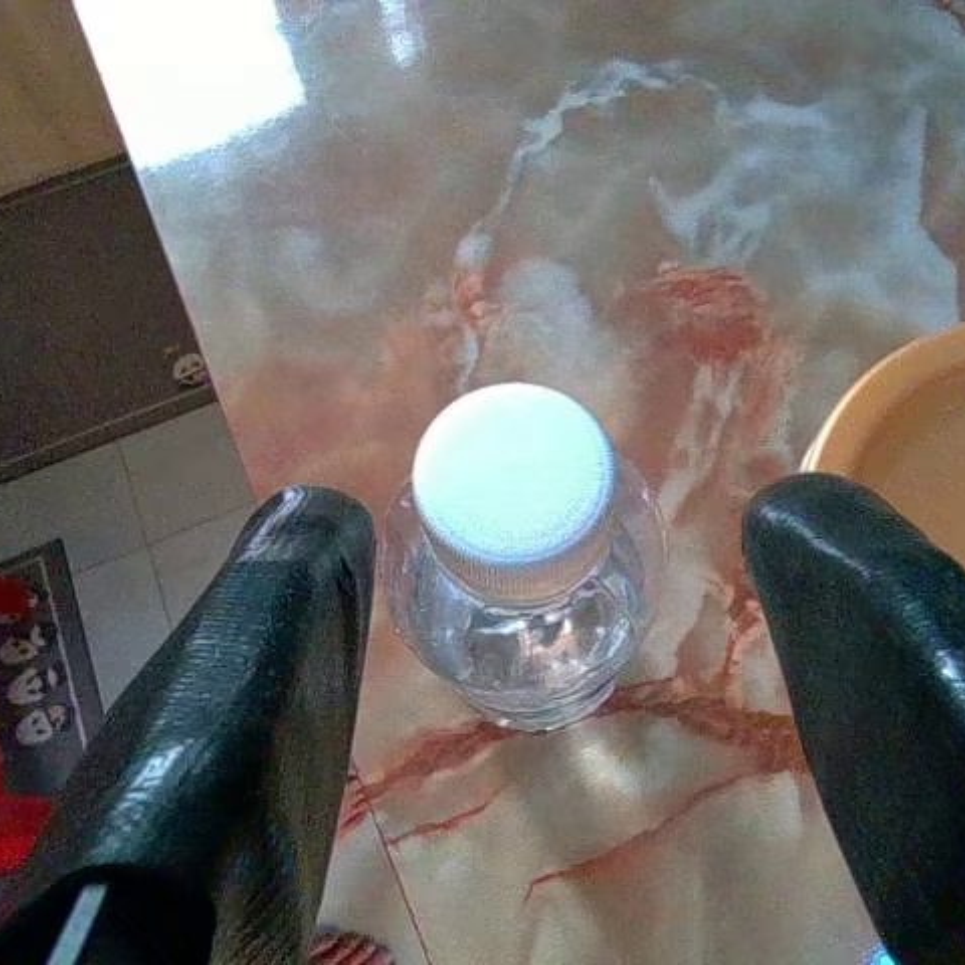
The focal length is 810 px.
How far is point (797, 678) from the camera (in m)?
0.093
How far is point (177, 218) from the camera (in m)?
0.297
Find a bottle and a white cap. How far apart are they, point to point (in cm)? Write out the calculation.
Bottle: pixel (525, 543), depth ≈ 9.9 cm
White cap: pixel (515, 467), depth ≈ 10.6 cm
Offset in the image plane ≈ 1.0 cm
Depth offset = 10.6 − 9.9 = 0.7 cm
Straight-line distance = √(offset in the image plane² + depth offset²) = √(1.0² + 0.7²) = 1.2 cm
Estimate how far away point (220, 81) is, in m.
0.322
